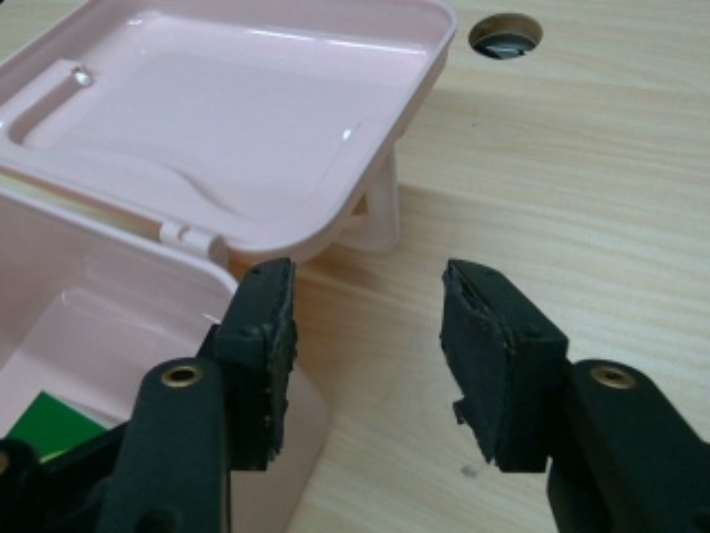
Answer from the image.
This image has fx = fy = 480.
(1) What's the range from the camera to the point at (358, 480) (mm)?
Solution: Approx. 226 mm.
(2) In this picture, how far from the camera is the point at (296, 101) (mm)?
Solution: Approx. 226 mm.
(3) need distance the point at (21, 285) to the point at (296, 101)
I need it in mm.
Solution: Approx. 195 mm.
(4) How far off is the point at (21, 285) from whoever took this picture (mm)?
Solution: Approx. 270 mm.
